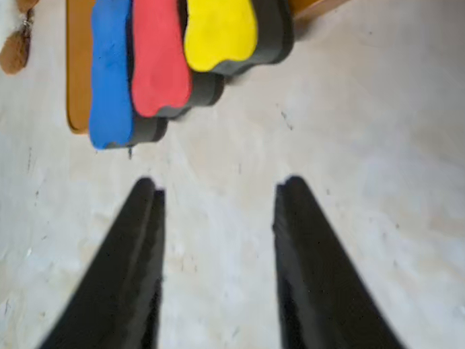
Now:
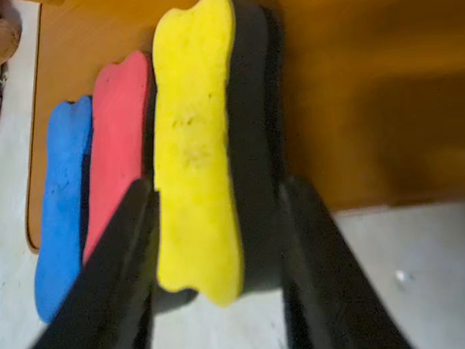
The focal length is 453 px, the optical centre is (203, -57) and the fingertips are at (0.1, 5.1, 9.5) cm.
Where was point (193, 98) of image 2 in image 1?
out of view
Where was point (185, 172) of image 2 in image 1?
out of view
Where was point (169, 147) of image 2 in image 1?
out of view
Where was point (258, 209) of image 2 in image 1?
[264, 2]
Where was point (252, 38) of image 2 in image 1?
out of view
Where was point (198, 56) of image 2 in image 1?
out of view
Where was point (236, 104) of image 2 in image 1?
out of view
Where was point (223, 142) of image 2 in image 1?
out of view
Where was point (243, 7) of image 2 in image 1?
out of view
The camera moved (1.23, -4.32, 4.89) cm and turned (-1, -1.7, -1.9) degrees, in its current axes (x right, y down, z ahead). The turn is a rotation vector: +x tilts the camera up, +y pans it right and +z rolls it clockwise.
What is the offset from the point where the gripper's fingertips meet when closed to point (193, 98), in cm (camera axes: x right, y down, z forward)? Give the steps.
In image 1: out of view, so can't triangulate
Depth by eye ≈ 12.5 cm
Right of the camera ≈ -0.3 cm
Down from the camera ≈ 4.0 cm
From the fingertips = (right, down, depth) - fingertips = (-0.3, 4.0, 12.5) - (0.1, 5.1, 9.5) = (-0.4, -1.1, 3.0) cm
Would closing now pinch that exact spot? no
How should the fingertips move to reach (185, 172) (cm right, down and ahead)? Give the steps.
In image 1: out of view, so can't triangulate
Depth by eye ≈ 12.0 cm
Right of the camera ≈ -0.5 cm
Down from the camera ≈ 5.7 cm
From the fingertips = (right, down, depth) - fingertips = (-0.5, 5.7, 12.0) - (0.1, 5.1, 9.5) = (-0.6, 0.6, 2.5) cm
Would closing now pinch that exact spot? no
